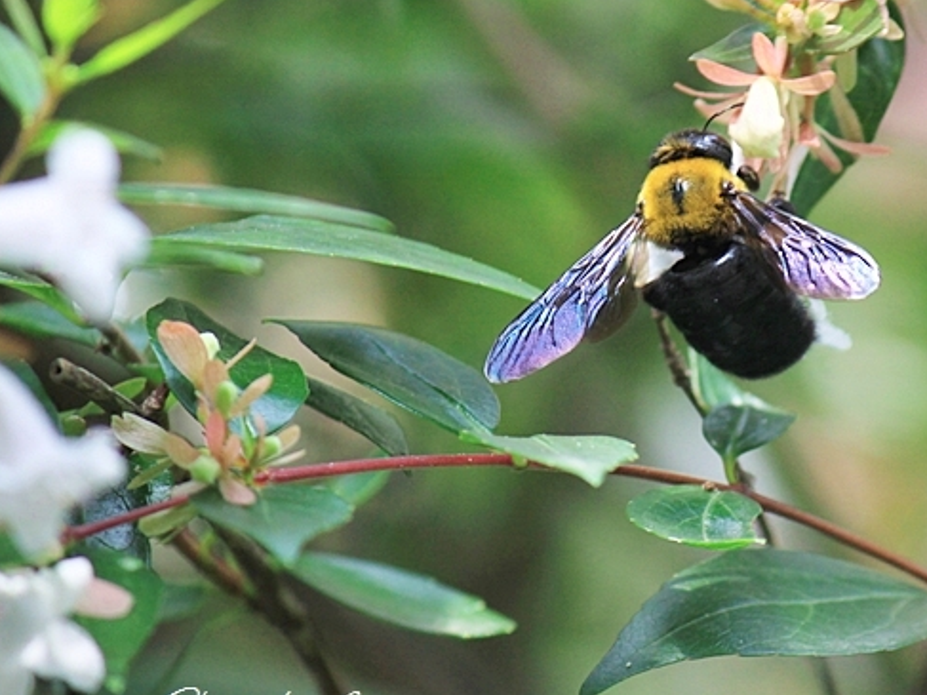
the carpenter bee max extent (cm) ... 3.8
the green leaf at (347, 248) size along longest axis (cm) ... 3.4
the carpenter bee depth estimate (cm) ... 21.5
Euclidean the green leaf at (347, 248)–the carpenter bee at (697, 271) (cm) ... 4.8
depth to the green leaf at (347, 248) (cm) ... 18.1
